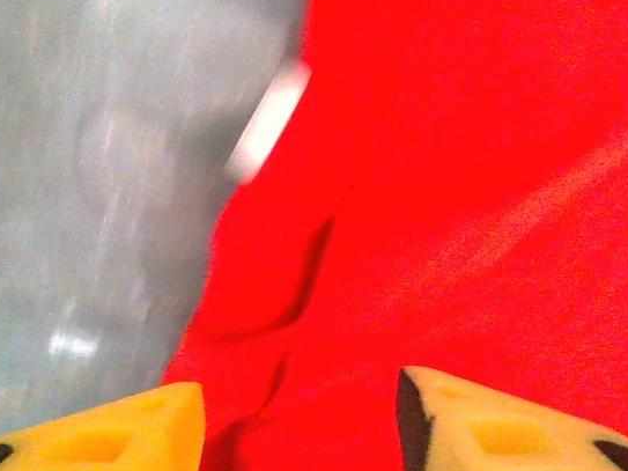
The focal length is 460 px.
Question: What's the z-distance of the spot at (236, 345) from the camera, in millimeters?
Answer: 152 millimeters.

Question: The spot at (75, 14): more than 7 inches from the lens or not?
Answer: No.

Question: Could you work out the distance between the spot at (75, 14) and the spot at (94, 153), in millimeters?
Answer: 41 millimeters.

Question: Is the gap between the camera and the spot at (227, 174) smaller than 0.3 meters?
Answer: Yes.

